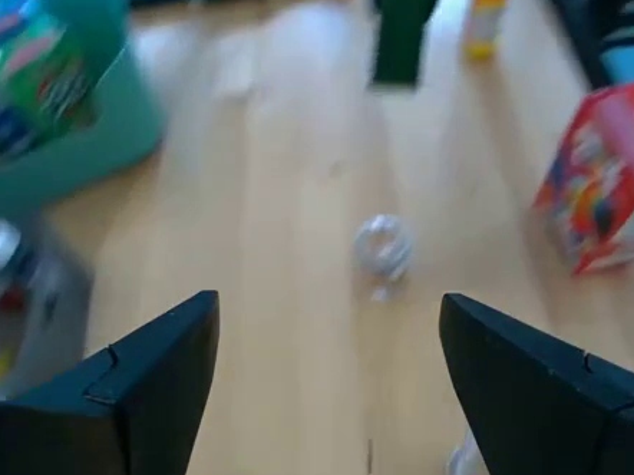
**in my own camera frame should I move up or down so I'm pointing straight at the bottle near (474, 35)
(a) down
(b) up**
(b) up

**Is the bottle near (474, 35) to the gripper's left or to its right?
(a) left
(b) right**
(b) right

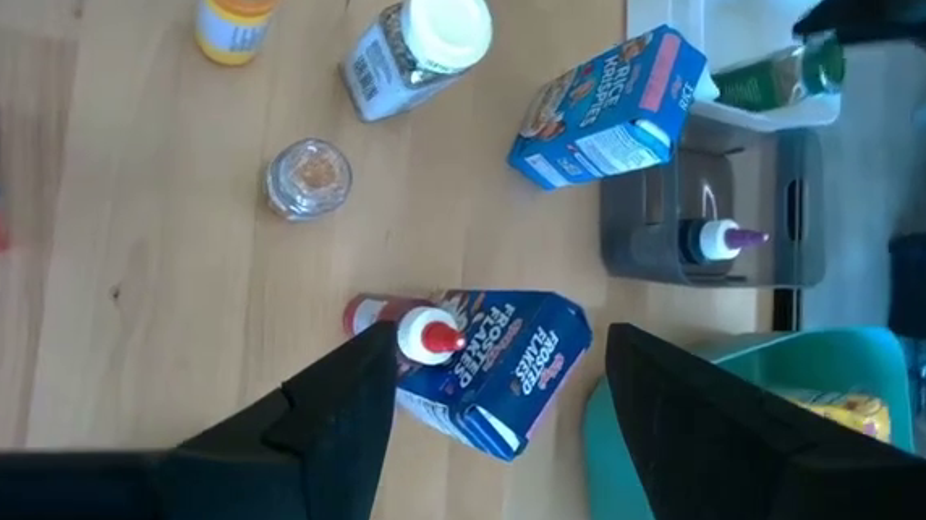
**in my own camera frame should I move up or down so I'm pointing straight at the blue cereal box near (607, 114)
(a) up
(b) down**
(a) up

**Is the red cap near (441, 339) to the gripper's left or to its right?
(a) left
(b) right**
(a) left

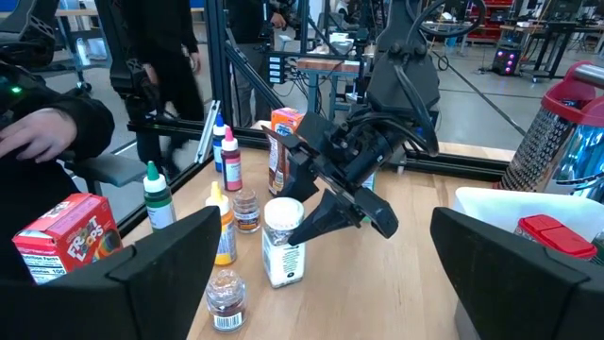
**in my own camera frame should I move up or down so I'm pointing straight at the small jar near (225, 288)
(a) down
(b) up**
(a) down

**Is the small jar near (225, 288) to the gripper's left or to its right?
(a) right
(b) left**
(b) left

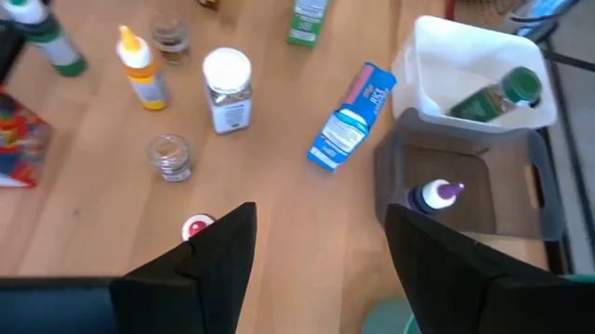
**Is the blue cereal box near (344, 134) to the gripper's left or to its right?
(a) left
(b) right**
(b) right

